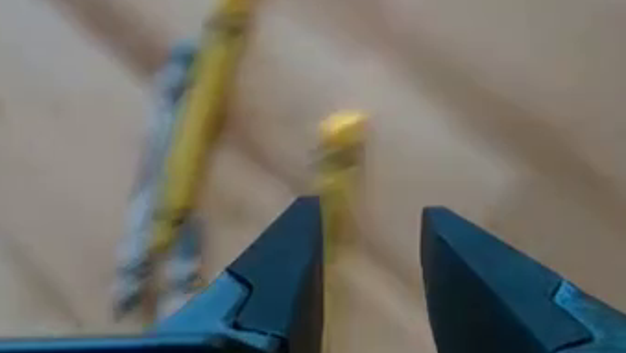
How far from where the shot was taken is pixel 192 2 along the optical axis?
6.82 inches

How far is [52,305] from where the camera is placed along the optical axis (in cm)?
23.0

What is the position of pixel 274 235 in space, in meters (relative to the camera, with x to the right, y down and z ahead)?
(-0.006, 0.009, 0.089)

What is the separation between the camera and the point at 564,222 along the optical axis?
13.4 centimetres

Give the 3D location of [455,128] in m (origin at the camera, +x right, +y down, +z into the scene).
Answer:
(0.034, -0.012, 0.142)

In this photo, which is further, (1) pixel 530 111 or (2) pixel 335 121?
(2) pixel 335 121

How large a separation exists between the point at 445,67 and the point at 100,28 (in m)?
0.117

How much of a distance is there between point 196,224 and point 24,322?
0.333ft

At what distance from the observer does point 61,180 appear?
0.215 m

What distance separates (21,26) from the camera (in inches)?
8.39

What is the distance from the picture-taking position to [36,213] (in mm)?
226

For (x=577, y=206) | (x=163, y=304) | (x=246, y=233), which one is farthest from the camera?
(x=163, y=304)

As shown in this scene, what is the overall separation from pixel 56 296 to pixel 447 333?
7.06 inches

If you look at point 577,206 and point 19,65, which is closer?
point 577,206

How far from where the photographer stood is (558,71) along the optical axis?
12.8 centimetres

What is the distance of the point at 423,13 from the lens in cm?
14.0

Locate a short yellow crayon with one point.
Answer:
[338,161]

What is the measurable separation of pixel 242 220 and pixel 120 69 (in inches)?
2.53
